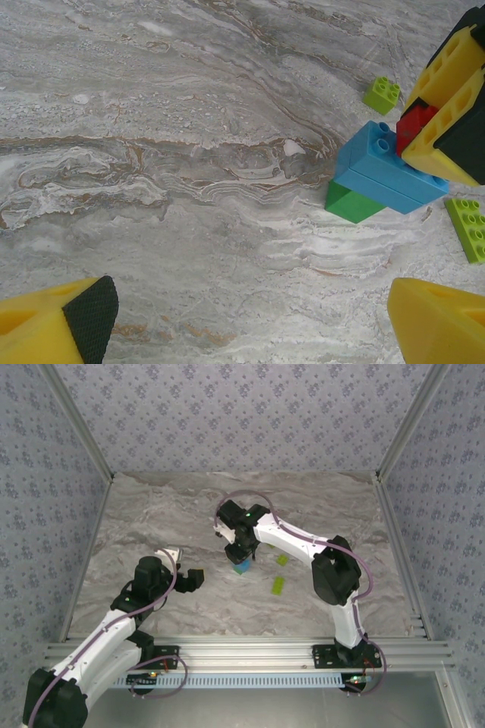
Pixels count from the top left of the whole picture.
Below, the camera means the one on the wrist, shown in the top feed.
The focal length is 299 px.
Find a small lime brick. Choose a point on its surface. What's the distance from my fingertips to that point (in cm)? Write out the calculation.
Where the fingertips would meet: pixel (250, 294), depth ≈ 9.3 cm
Small lime brick: pixel (380, 93), depth ≈ 32.8 cm
Forward = object depth - fingertip depth = 32.8 - 9.3 = 23.5 cm
Right of the fingertips ≈ 14.8 cm
Down from the fingertips ≈ -13.4 cm
Distance = √(forward² + right² + down²) = √(23.5² + 14.8² + (-13.4)²) = 30.8 cm
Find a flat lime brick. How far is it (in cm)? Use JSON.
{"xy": [469, 228], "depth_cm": 28.5}
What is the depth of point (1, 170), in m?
0.187
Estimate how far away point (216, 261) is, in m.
0.203
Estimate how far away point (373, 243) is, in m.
0.252
